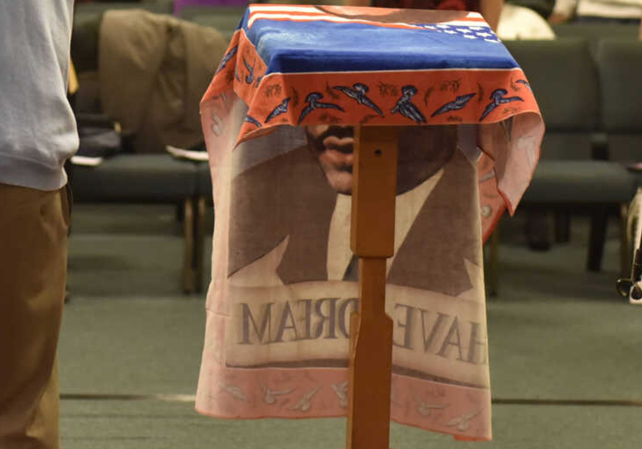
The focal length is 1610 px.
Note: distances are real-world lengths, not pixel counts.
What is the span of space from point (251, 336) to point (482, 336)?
446 mm

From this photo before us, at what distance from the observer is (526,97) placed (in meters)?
2.87

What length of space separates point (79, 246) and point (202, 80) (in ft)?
2.97

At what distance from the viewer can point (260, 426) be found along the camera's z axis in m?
4.17

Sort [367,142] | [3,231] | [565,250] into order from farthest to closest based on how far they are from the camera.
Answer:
[565,250]
[367,142]
[3,231]

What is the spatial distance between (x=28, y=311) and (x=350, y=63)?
708mm

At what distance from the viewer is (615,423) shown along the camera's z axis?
4.29m

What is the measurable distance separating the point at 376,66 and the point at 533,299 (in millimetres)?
3211

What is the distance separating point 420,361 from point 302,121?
64cm

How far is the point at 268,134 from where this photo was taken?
3.12m

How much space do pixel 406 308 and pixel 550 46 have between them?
3.60 metres

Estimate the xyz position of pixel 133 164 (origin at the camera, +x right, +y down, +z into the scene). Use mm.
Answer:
(-687, -221, 5873)

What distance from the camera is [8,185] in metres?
2.41

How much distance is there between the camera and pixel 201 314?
5491 millimetres

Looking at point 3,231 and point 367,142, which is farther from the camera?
point 367,142

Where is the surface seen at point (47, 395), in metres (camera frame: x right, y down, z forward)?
(-0.44, 0.28, 2.62)

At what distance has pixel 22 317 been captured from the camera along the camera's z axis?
250 cm

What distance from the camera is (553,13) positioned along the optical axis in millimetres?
8184

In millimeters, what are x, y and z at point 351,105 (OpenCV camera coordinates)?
(53, -207, 2785)

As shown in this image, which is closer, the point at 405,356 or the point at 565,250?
the point at 405,356

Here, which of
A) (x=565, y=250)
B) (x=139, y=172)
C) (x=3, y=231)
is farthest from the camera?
(x=565, y=250)

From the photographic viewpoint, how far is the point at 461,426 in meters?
3.14

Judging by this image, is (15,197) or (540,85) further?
(540,85)
